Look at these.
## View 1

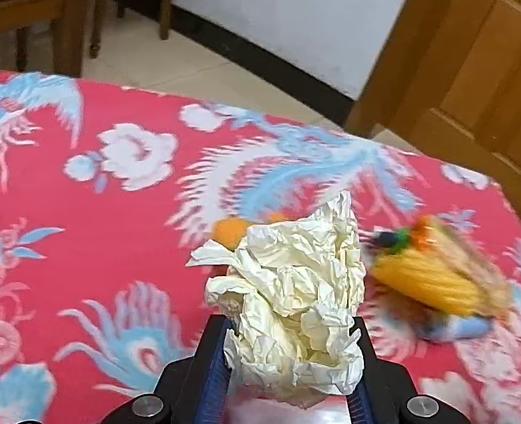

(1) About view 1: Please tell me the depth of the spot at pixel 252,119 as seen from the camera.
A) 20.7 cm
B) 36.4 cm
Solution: B)
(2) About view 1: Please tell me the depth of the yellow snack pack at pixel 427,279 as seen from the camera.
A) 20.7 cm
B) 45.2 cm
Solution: A)
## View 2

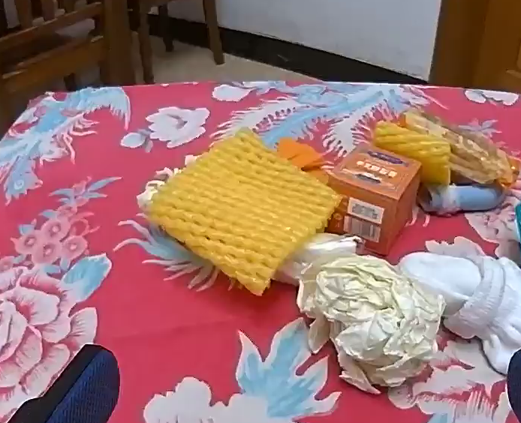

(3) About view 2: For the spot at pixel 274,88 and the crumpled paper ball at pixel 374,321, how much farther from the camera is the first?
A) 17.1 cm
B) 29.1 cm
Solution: B)
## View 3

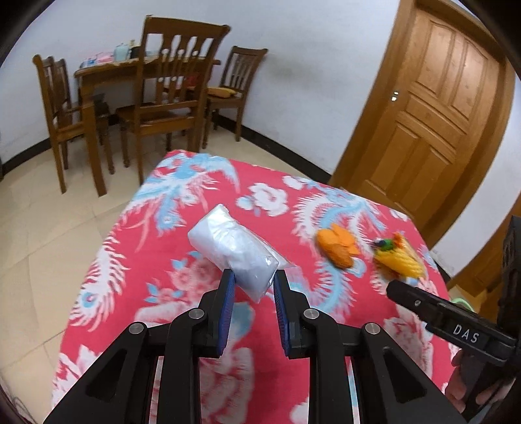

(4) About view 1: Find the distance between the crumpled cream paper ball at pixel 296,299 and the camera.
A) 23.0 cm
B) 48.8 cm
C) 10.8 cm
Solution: C)
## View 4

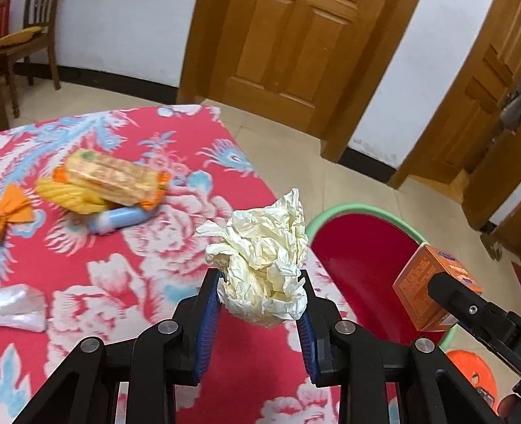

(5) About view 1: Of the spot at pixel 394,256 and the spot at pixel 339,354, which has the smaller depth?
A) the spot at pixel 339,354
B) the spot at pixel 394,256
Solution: A)
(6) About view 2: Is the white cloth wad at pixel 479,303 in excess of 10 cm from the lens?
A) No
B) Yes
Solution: B)
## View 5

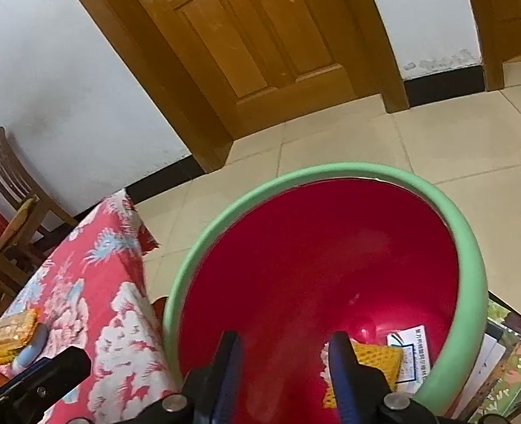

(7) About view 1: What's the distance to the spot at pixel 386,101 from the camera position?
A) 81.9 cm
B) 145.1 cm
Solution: B)
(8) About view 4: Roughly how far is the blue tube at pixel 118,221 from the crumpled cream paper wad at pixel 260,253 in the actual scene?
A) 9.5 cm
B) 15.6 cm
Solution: B)
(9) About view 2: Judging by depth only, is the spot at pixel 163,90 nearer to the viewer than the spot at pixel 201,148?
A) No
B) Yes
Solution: A)
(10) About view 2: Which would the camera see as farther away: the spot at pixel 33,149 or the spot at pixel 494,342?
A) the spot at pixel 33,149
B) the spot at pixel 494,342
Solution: A)
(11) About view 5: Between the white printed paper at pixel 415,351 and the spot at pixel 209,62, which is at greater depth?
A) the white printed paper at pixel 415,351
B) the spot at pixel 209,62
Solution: B)
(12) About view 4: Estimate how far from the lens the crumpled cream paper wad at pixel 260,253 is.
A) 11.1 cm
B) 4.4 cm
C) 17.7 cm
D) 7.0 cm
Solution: A)
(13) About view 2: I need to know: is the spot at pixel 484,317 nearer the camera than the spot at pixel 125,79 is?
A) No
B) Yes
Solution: B)
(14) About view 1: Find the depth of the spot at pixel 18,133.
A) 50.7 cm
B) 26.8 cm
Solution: B)
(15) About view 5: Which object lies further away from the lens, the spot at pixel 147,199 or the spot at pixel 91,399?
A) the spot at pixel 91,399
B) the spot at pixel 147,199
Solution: B)
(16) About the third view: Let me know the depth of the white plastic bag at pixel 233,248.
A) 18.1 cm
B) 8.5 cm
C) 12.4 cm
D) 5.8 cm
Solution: C)
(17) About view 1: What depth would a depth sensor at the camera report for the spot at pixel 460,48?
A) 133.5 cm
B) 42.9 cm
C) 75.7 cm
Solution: A)
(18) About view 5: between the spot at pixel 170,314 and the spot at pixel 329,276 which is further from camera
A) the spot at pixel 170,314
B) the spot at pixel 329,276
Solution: B)
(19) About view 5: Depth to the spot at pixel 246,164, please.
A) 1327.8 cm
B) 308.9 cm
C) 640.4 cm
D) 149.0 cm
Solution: D)
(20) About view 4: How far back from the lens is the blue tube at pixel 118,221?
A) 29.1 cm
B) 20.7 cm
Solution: B)
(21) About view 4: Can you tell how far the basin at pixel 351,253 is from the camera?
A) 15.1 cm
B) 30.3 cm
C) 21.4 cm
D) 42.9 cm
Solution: D)
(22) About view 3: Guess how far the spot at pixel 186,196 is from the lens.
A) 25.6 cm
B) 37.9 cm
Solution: A)
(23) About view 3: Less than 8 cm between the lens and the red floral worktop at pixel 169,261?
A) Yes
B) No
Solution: B)
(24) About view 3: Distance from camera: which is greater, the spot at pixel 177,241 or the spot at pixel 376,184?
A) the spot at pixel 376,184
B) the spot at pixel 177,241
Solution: A)
